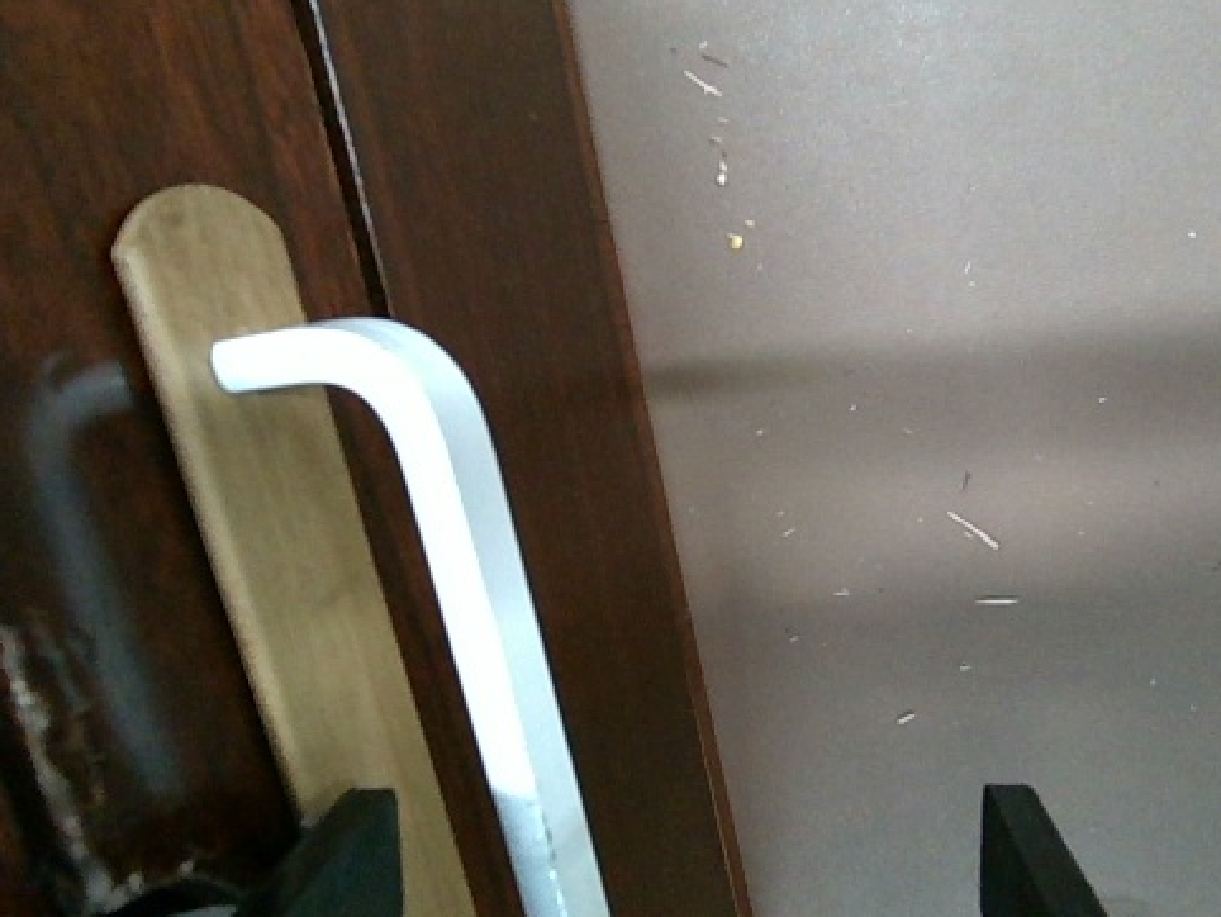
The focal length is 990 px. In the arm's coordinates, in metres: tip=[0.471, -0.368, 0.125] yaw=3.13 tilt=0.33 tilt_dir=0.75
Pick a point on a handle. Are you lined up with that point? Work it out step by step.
Handle: pixel (386, 363)
Going straight down, the gripper lands at: (826, 527)
Offset right in the image ≈ -0.031 m
Offset up in the image ≈ 0.083 m
Image right, in the arm's axes = (cos(yaw), sin(yaw)) = (cos(3.13), sin(3.13)) = (-1.000, 0.012)
Image up, in the arm's axes = (-sin(yaw), cos(yaw)) = (-0.012, -1.000)
Move = offset right × image right + offset up × image up = -0.031 × (-1.000, 0.012) + 0.083 × (-0.012, -1.000) = (0.030, -0.083) m
Goal = tip + move = (0.471, -0.368) + (0.030, -0.083) = (0.501, -0.451) m
Length of the move = √(0.030² + (-0.083)²) = 0.088 m
Lined up (within 0.02 m)? 0.088 ≥ 0.02, so no
